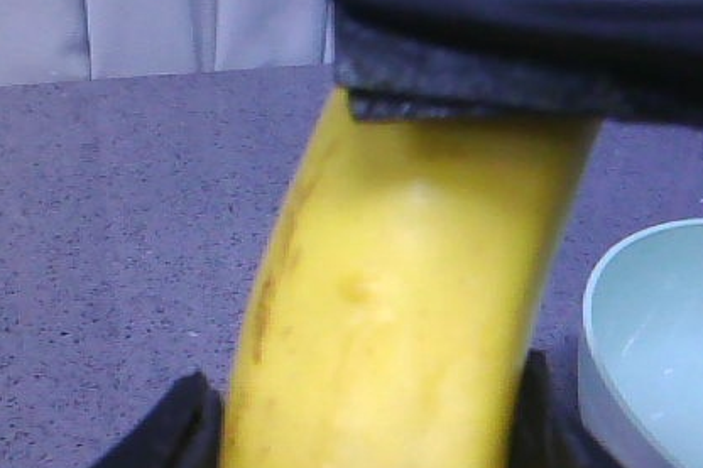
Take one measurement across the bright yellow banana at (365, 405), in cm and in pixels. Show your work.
True span ≈ 3.4 cm
Edges: (231, 383), (506, 430)
Span in pixels = √((506 − 231)² + (430 − 383)²) = 279 px
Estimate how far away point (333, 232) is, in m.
0.10
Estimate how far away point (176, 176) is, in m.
0.55
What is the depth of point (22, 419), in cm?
37.8
